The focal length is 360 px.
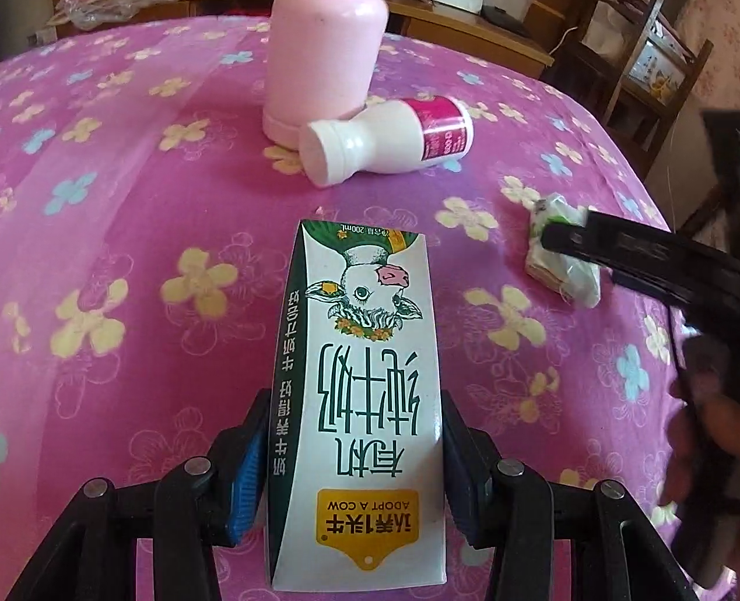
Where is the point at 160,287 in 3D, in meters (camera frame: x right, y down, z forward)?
(-0.098, -0.007, 0.148)

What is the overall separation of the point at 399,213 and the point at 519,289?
0.083 meters

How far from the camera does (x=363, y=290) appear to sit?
4.44 inches

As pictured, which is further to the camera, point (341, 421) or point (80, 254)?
point (80, 254)

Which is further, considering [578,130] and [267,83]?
[578,130]

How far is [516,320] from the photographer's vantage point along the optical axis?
18.5 centimetres

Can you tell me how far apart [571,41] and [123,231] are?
1.657 m

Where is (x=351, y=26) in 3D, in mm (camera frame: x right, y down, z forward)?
(-8, -147, 151)

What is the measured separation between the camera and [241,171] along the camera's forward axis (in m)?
0.199

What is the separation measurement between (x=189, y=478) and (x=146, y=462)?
0.064 meters

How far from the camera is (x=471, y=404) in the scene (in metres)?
0.153

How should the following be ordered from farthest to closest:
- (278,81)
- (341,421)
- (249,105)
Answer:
(249,105), (278,81), (341,421)

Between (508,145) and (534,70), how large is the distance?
3.613 ft

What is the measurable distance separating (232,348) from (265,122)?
158 millimetres

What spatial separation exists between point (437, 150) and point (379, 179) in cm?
4.2

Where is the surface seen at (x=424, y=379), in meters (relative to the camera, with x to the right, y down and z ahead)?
(0.016, 0.023, 0.101)

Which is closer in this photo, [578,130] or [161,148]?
[161,148]

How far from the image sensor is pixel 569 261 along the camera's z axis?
19.4 centimetres

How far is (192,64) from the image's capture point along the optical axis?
27.8cm

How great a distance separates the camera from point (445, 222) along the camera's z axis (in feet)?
0.699

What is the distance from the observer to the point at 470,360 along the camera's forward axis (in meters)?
0.165

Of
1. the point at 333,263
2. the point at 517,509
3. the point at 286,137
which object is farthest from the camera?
the point at 286,137

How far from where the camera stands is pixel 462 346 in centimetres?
16.8
